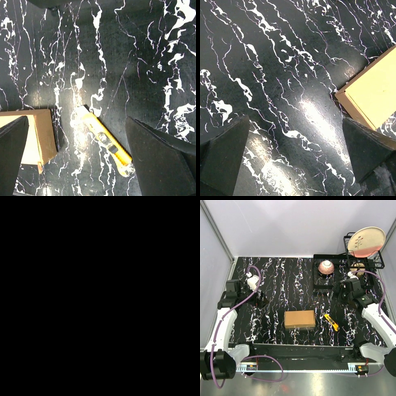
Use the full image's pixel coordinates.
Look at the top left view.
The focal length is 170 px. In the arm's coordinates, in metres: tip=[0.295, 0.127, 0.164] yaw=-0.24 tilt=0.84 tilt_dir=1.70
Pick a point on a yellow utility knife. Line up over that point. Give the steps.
Yellow utility knife: at (107, 141)
Going straight down, the gripper lands at: (110, 99)
Gap right in the picture: about -0.003 m
Gap up in the picture: about -0.071 m
Picture right, in the arm's axes = (cos(yaw), sin(yaw)) = (cos(-0.24), sin(-0.24)) = (0.971, -0.238)
Picture up, in the arm's axes = (-sin(yaw), cos(yaw)) = (0.238, 0.971)
Move = gap right * picture right + gap up * picture up = -0.003 * (0.971, -0.238) + (-0.071) * (0.238, 0.971) = (-0.020, -0.068) m
New position = tip + move = (0.295, 0.127) + (-0.020, -0.068) = (0.275, 0.059) m
Distance to move = sqrt((-0.020)^2 + (-0.068)^2) = 0.071 m
Lined up already (within 0.02 m)? 0.071 >= 0.02, so no
